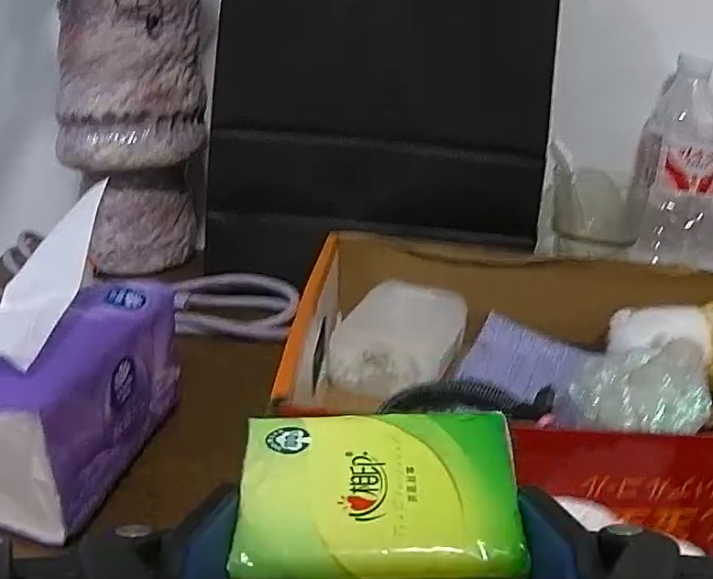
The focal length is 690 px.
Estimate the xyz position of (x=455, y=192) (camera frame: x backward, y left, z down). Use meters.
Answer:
(-0.502, -0.073, -0.072)

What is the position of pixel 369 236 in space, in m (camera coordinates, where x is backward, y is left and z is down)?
(-0.447, -0.009, -0.034)

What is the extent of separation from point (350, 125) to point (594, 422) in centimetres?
28.7

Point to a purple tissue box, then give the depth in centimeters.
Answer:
(37,396), 23.5 centimeters

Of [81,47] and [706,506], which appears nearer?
[706,506]

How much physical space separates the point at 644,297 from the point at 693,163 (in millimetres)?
166

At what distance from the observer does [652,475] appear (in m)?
0.238

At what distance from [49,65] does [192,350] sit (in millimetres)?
389

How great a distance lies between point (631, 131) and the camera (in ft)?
1.899

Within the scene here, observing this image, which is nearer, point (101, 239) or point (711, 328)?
point (711, 328)

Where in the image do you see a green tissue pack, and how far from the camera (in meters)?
(375, 497), 0.139 meters

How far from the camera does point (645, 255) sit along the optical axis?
568mm

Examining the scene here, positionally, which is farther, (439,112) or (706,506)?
(439,112)

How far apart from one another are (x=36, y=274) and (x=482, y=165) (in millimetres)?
327

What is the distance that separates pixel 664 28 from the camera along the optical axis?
54.3 centimetres

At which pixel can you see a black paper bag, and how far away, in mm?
(385, 76), 484 mm

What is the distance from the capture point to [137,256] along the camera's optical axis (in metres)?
0.558

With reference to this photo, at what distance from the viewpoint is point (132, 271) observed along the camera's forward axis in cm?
56.2

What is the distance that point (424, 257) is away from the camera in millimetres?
449

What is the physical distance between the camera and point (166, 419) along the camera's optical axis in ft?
1.169
